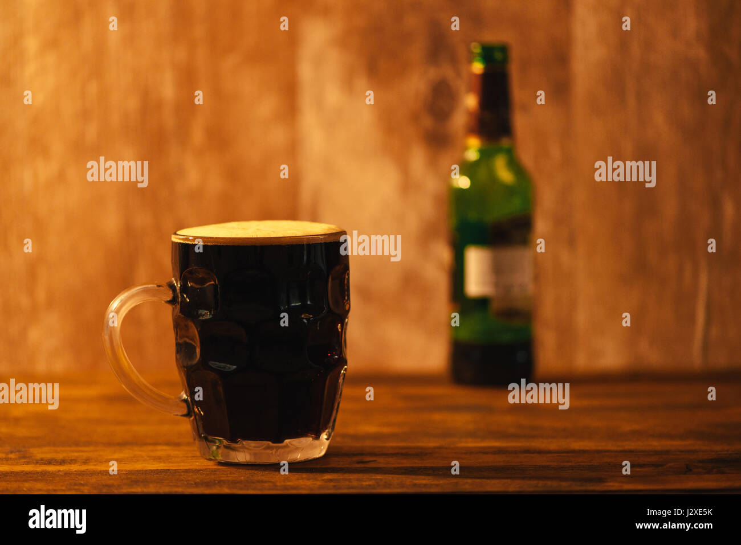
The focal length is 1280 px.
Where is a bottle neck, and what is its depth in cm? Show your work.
Pixel: (489, 107)
Edge pixels: (488, 145), (489, 65)
Size in pixels = sqrt((489 - 488)^2 + (145 - 65)^2) = 80 px
Physical size ≈ 5.5 cm
Distance from the camera = focal length * physical size / size in pixels = 1280 * 5.5 / 80 = 88.0 cm
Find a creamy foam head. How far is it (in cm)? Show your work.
Pixel: (259, 232)
Edge pixels: (173, 234), (343, 231)
Size in pixels = sqrt((343 - 173)^2 + (234 - 231)^2) = 170 px
Physical size ≈ 9.2 cm
Distance from the camera = focal length * physical size / size in pixels = 1280 * 9.2 / 170 = 69.3 cm
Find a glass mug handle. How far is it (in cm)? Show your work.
Pixel: (121, 353)
Edge pixels: (128, 290), (152, 406)
Size in pixels = sqrt((152 - 128)^2 + (406 - 290)^2) = 118 px
Physical size ≈ 6.5 cm
Distance from the camera = focal length * physical size / size in pixels = 1280 * 6.5 / 118 = 70.5 cm
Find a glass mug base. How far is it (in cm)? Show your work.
Pixel: (262, 449)
Edge pixels: (200, 451), (326, 448)
Size in pixels = sqrt((326 - 200)^2 + (451 - 448)^2) = 126 px
Physical size ≈ 6.8 cm
Distance from the camera = focal length * physical size / size in pixels = 1280 * 6.8 / 126 = 69.1 cm
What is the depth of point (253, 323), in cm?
68.1
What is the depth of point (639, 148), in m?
0.983
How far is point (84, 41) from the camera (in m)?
0.978
